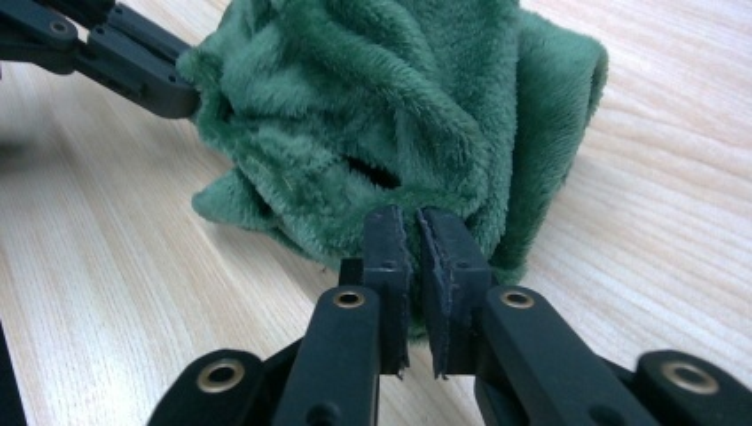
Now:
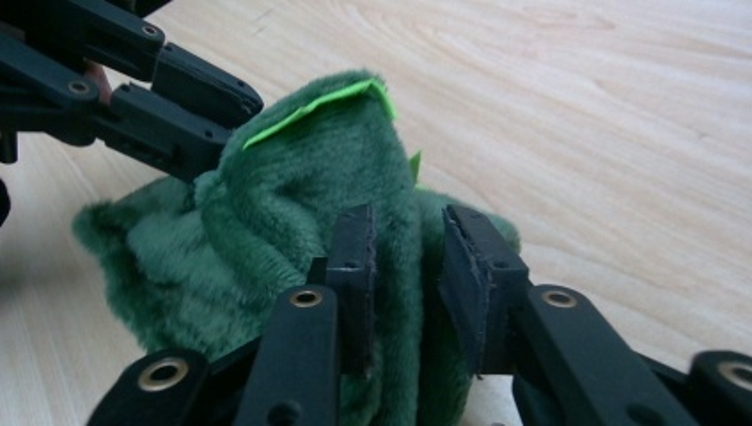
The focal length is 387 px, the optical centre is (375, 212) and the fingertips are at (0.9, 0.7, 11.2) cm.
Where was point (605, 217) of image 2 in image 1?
[676, 85]
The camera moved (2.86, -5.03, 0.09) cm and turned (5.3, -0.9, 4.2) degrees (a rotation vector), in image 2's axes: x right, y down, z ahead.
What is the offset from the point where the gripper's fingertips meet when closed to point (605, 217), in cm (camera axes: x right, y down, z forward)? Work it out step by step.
Same point in image 1: (676, 85)
Lens distortion: small
With the camera's turn undone = (676, 85) rotated by (-5.3, 0.9, -4.2) degrees = (668, 101)
Disparity in y = 101 − 217 = -116 px
Pixels from centre = 101 − 212 = -111 px
Depth = (focal length × move down − pixels from centre × move ahead) ÷ disparity = (387 × (-5.03) − (-111) × 0.09) ÷ (-116) = (-1946.61 − (-9.99)) ÷ (-116) = -1936.62 ÷ (-116) = 16.7 cm
Right of the camera = (x − centre x) × depth ÷ focal length = (605 − 375) × 16.7 ÷ 387 = 9.9 cm
Down from the camera = (y − centre y) × depth ÷ focal length = (217 − 212) × 16.7 ÷ 387 = 0.2 cm
Offset = (right, down, depth) − fingertips = (9.9, 0.2, 16.7) − (0.9, 0.7, 11.2) = (9.0, -0.5, 5.5) cm
Between the fingers? no
